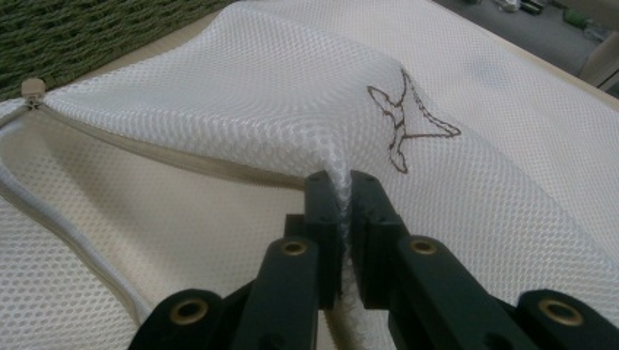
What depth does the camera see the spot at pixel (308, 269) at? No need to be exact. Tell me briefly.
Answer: Estimated at 6 cm.
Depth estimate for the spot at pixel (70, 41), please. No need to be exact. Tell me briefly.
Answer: 22 cm or so.
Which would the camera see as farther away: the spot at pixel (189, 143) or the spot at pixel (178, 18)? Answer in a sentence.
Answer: The spot at pixel (178, 18) is further away.
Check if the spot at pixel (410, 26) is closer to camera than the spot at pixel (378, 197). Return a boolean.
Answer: false
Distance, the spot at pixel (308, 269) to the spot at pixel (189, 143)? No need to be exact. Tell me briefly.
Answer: Approximately 9 cm.
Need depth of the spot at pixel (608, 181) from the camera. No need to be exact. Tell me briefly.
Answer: Approximately 27 cm.
